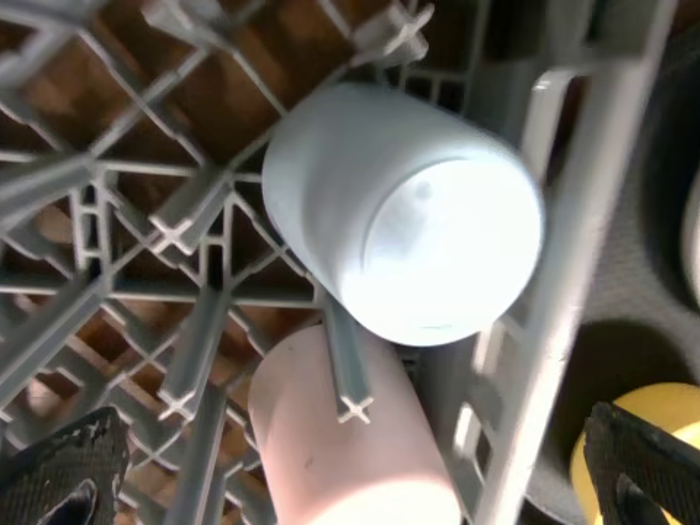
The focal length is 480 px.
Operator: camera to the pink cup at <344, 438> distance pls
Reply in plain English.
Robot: About 15.4 centimetres from the camera.
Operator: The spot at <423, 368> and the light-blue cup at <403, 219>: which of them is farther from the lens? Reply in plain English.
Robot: It's the spot at <423, 368>.
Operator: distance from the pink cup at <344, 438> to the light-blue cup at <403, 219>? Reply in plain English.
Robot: They're about 8.1 centimetres apart.
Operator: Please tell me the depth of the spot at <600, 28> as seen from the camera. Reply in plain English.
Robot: 12.3 centimetres, roughly.
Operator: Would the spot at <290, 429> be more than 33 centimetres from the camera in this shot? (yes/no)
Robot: No
